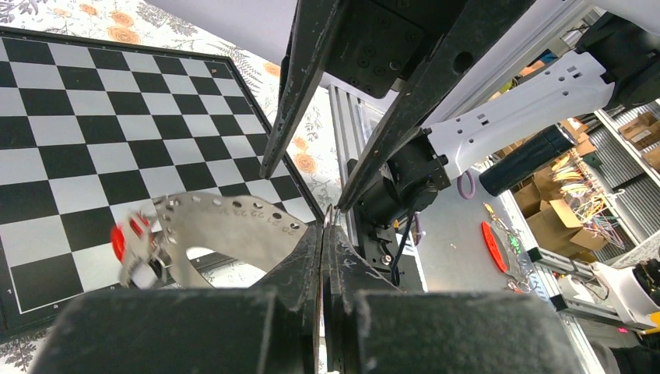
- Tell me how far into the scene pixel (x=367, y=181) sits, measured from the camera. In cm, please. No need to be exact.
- 15cm.
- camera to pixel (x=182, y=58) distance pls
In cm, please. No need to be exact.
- 47cm.
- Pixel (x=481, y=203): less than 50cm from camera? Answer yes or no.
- No.
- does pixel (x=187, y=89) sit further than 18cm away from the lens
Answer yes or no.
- Yes.
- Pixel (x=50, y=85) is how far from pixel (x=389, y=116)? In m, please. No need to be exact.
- 0.37m.
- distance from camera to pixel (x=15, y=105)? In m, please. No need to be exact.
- 0.30m.
